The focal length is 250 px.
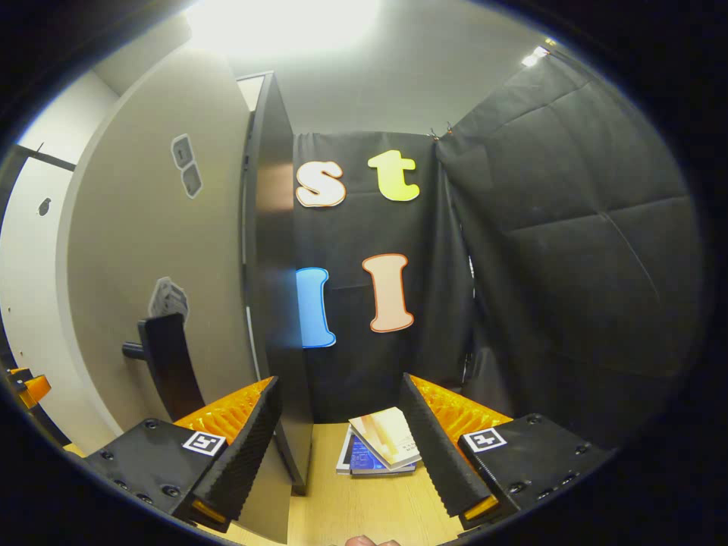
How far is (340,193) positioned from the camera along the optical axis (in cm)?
83.3

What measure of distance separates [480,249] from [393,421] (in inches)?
26.92

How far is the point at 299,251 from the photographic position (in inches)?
30.13

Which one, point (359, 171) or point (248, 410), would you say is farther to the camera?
point (359, 171)

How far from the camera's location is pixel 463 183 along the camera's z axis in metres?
0.793

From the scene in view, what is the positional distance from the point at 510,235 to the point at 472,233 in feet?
0.651

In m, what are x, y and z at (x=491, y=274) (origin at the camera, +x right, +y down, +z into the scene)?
(0.425, 0.005, 0.725)

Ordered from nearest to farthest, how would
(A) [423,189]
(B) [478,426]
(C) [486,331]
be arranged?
(B) [478,426]
(C) [486,331]
(A) [423,189]

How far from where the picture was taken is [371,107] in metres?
0.946

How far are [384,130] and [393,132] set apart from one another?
46 millimetres

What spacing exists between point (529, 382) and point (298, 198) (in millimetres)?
1014

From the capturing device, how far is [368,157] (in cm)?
89.7

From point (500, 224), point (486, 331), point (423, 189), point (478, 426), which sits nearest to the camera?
point (478, 426)

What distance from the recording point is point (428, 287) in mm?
871

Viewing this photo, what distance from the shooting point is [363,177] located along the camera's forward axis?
874mm

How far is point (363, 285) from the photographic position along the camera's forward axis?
31.90 inches

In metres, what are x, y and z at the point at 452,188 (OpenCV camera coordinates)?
(0.366, -0.388, 0.882)

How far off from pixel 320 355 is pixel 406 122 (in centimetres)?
125.5

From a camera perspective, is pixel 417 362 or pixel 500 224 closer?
pixel 500 224

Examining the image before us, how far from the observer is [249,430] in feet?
0.237

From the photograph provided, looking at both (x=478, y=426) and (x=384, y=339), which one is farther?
(x=384, y=339)

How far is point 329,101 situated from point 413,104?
0.435 m

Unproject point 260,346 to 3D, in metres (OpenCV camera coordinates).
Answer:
(-0.130, 0.107, 0.272)
